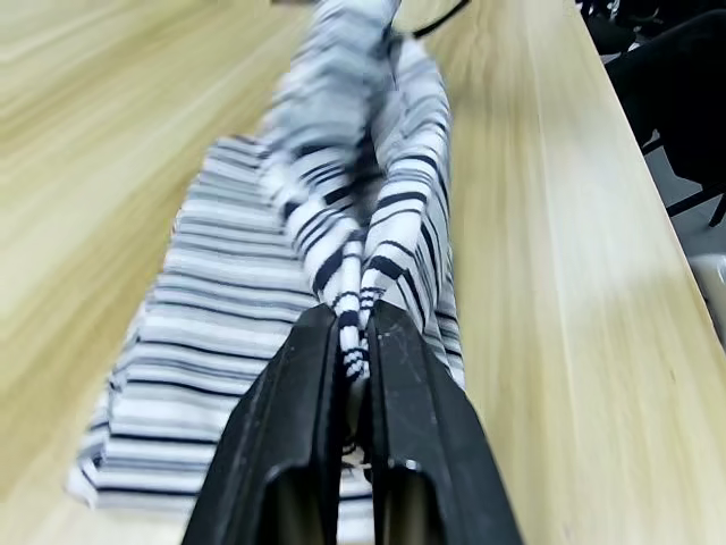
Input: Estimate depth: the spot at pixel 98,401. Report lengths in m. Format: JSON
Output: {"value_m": 0.144}
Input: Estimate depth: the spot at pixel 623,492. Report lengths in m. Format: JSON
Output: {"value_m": 0.152}
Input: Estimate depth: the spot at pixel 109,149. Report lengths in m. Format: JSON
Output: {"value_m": 0.250}
